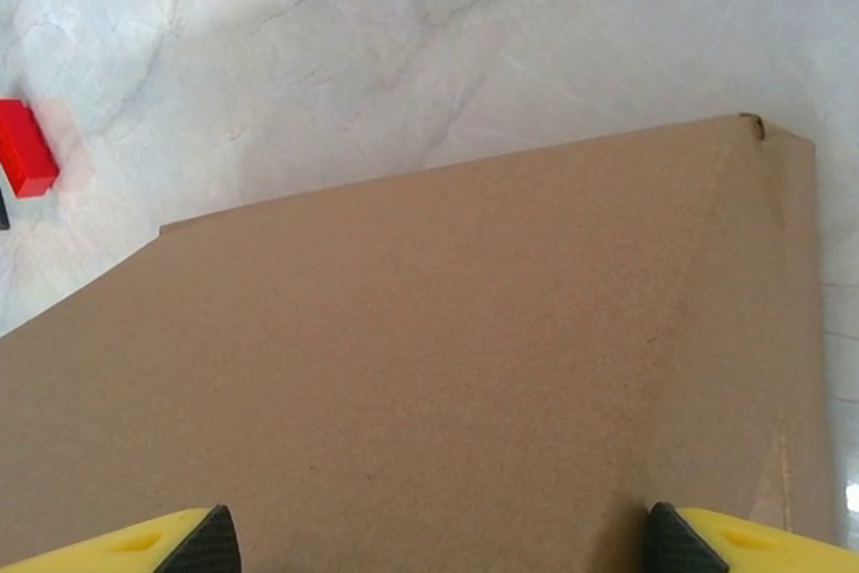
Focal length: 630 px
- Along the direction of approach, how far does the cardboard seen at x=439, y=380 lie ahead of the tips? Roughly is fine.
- 4 cm
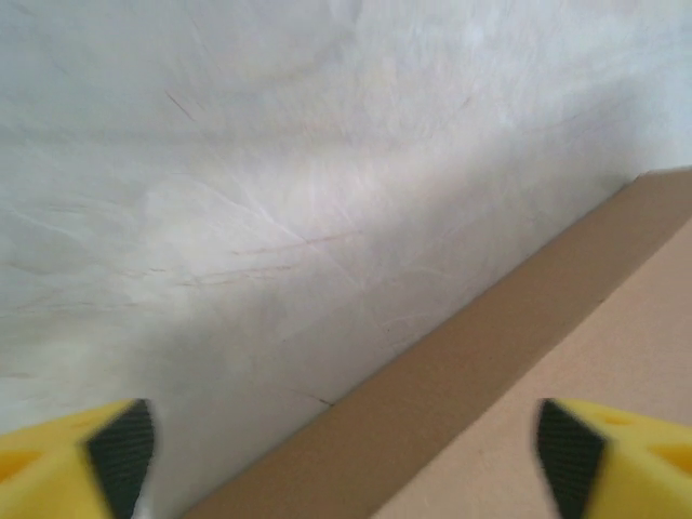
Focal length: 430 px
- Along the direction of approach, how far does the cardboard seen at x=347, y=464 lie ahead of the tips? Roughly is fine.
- 1 cm
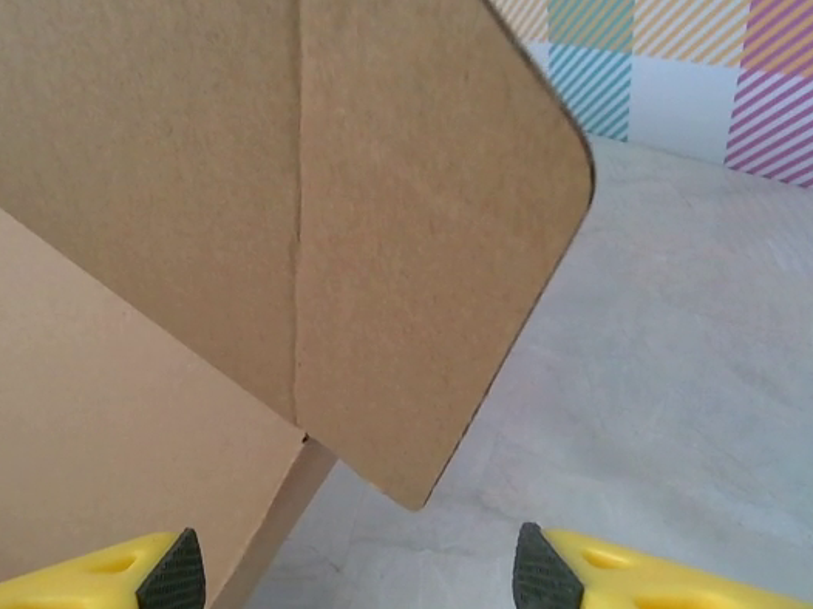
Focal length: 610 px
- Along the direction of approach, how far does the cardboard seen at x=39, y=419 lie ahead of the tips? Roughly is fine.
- 16 cm
